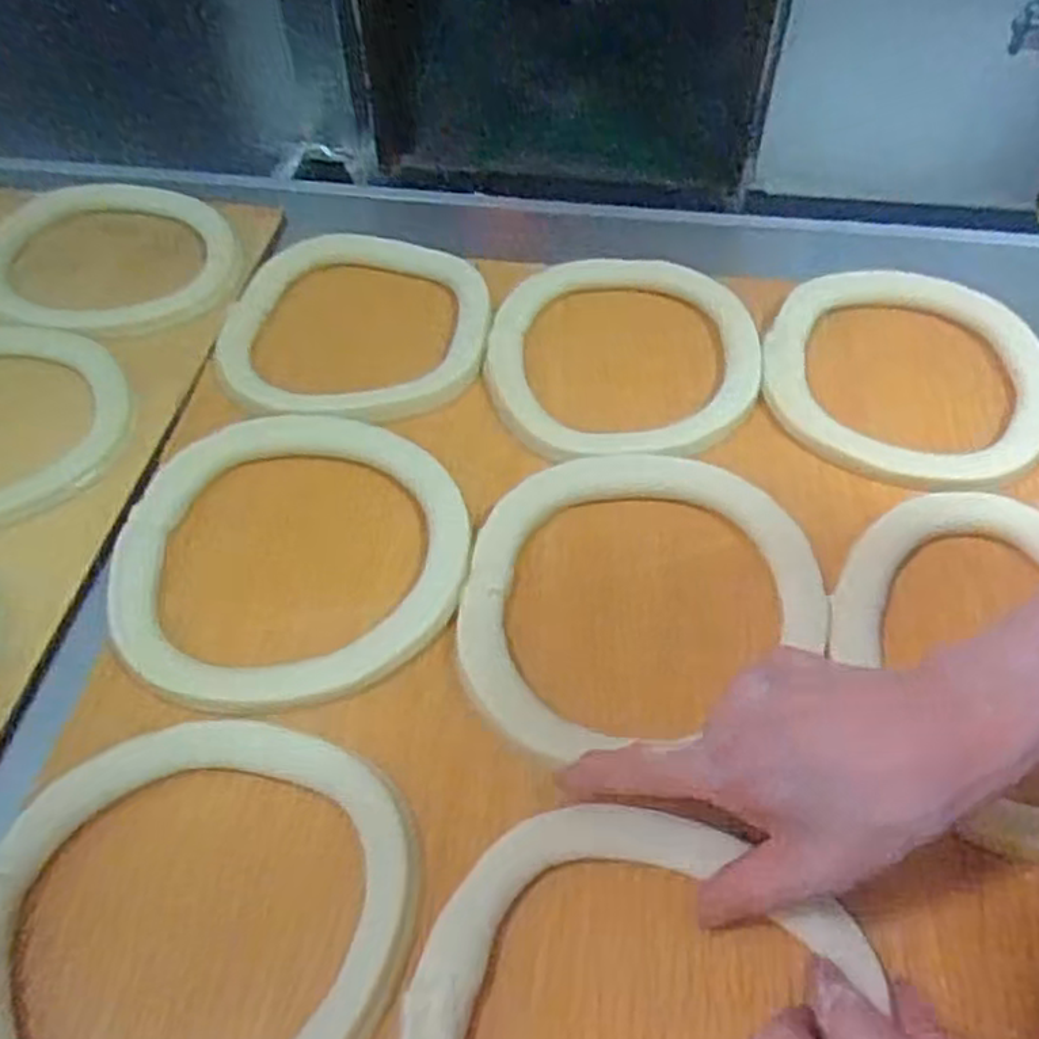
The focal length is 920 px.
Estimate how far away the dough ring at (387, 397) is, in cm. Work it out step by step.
Edges: (221, 329), (489, 329)
True size ≈ 16.9 cm
Size in pixels = 489 − 221 = 268 px
Depth = focal length × true size ÷ size in pixels = 920 × 16.9 ÷ 268 = 58.0 cm
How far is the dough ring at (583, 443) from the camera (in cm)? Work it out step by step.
Edges: (484, 358), (762, 358)
True size ≈ 17.0 cm
Size in pixels = 762 − 484 = 278 px
Depth = focal length × true size ÷ size in pixels = 920 × 17.0 ÷ 278 = 56.3 cm
